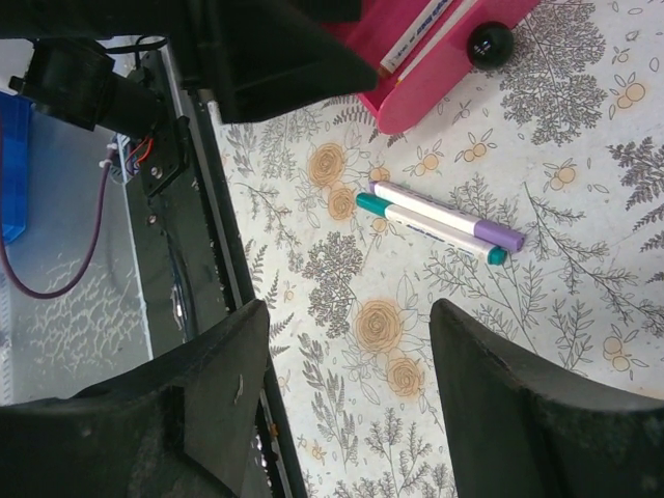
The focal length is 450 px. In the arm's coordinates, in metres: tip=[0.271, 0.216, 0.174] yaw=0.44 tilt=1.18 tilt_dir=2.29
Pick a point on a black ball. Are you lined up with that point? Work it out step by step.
Black ball: at (491, 38)
Going straight down, the gripper lands at: (497, 330)
Gap right in the image ≈ 0.021 m
Gap up in the image ≈ 0.181 m
Image right, in the arm's axes = (cos(yaw), sin(yaw)) = (cos(0.44), sin(0.44)) = (0.905, 0.426)
Image up, in the arm's axes = (-sin(yaw), cos(yaw)) = (-0.426, 0.905)
Move = gap right × image right + gap up × image up = 0.021 × (0.905, 0.426) + 0.181 × (-0.426, 0.905) = (-0.058, 0.173) m
Target = tip + move = (0.271, 0.216) + (-0.058, 0.173) = (0.213, 0.389) m
Distance to move = √((-0.058)² + 0.173²) = 0.182 m
Lined up (within 0.02 m)? 0.182 ≥ 0.02, so no
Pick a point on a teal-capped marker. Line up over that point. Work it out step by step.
Teal-capped marker: at (458, 239)
Going straight down, the gripper lands at: (497, 330)
Gap right in the image ≈ -0.019 m
Gap up in the image ≈ 0.061 m
Image right, in the arm's axes = (cos(yaw), sin(yaw)) = (cos(0.44), sin(0.44)) = (0.905, 0.426)
Image up, in the arm's axes = (-sin(yaw), cos(yaw)) = (-0.426, 0.905)
Move = gap right × image right + gap up × image up = -0.019 × (0.905, 0.426) + 0.061 × (-0.426, 0.905) = (-0.043, 0.047) m
Target = tip + move = (0.271, 0.216) + (-0.043, 0.047) = (0.228, 0.263) m
Distance to move = √((-0.043)² + 0.047²) = 0.064 m
Lined up before moving (within 0.02 m)? 0.064 ≥ 0.02, so no
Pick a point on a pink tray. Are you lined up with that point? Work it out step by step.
Pink tray: at (399, 103)
Going straight down, the gripper lands at: (497, 330)
Gap right in the image ≈ -0.044 m
Gap up in the image ≈ 0.157 m
Image right, in the arm's axes = (cos(yaw), sin(yaw)) = (cos(0.44), sin(0.44)) = (0.905, 0.426)
Image up, in the arm's axes = (-sin(yaw), cos(yaw)) = (-0.426, 0.905)
Move = gap right × image right + gap up × image up = -0.044 × (0.905, 0.426) + 0.157 × (-0.426, 0.905) = (-0.107, 0.123) m
Target = tip + move = (0.271, 0.216) + (-0.107, 0.123) = (0.164, 0.339) m
Distance to move = √((-0.107)² + 0.123²) = 0.163 m
Lined up (within 0.02 m)? 0.163 ≥ 0.02, so no
